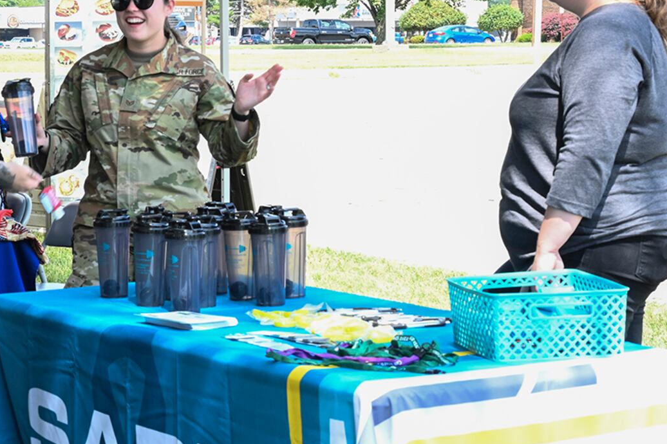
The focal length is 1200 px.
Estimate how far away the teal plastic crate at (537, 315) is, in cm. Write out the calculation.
Edges: (451, 318), (627, 308)
Actual size ≈ 38.1 cm
Size in the image = sqrt((627 - 451)^2 + (318 - 308)^2) = 176 px
Depth = focal length * actual size / size in the image = 1200 * 38.1 / 176 = 259.8 cm
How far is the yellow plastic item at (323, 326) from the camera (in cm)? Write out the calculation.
Edges: (256, 308), (388, 342)
Actual size ≈ 32.9 cm
Size in the image = sqrt((388 - 256)^2 + (342 - 308)^2) = 136 px
Depth = focal length * actual size / size in the image = 1200 * 32.9 / 136 = 290.3 cm
